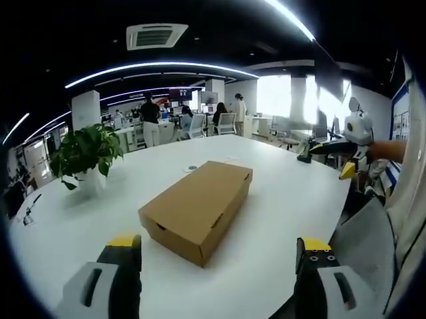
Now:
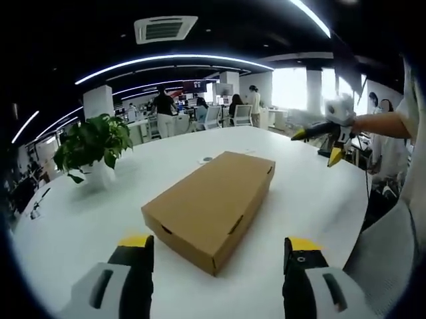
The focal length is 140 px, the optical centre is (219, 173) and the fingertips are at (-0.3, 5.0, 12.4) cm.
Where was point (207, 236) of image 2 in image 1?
[194, 229]
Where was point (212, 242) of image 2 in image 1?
[198, 234]
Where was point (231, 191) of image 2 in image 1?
[213, 194]
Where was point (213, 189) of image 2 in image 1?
[198, 194]
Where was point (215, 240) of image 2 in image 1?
[200, 232]
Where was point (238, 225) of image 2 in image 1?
[219, 221]
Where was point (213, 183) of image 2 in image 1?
[198, 188]
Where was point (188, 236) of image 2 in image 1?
[179, 231]
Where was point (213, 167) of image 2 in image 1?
[197, 175]
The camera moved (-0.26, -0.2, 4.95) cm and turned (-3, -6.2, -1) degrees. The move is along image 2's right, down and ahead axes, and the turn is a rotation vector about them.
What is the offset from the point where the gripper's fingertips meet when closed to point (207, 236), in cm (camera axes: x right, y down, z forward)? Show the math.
In image 1: (194, 229)
Lens distortion: small
Without the rotation = (194, 229) rotated by (3, 6.2, 1) degrees = (209, 220)
Shift in y = 220 − 236 = -16 px
Pixels from centre = 220 − 173 = 47 px
Depth = (focal length × move down − pixels from centre × move ahead) / shift = (140 × (-0.2) − 47 × 4.95) / (-16) = (-28 − 232.65) / (-16) = -260.65 / (-16) = 16.3 cm
Right of the camera ≈ -1.5 cm
Down from the camera ≈ 7.8 cm
From the fingertips = (right, down, depth) − fingertips = (-1.5, 7.8, 16.3) − (-0.3, 5.0, 12.4) = (-1.2, 2.8, 3.9) cm
Would the fingertips close on that exact spot? no
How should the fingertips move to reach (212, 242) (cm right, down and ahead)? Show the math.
In image 1: (198, 234)
Lens distortion: small
Without the rotation = (198, 234) rotated by (3, 6.2, 1) degrees = (213, 225)
Shift in y = 225 − 242 = -17 px
Pixels from centre = 225 − 173 = 52 px
Depth = (focal length × move down − pixels from centre × move ahead) / shift = (140 × (-0.2) − 52 × 4.95) / (-17) = (-28 − 257.4) / (-17) = -285.4 / (-17) = 16.8 cm
Right of the camera ≈ -0.9 cm
Down from the camera ≈ 8.9 cm
From the fingertips = (right, down, depth) − fingertips = (-0.9, 8.9, 16.8) − (-0.3, 5.0, 12.4) = (-0.6, 3.9, 4.4) cm
Would the fingertips close on that exact spot? no
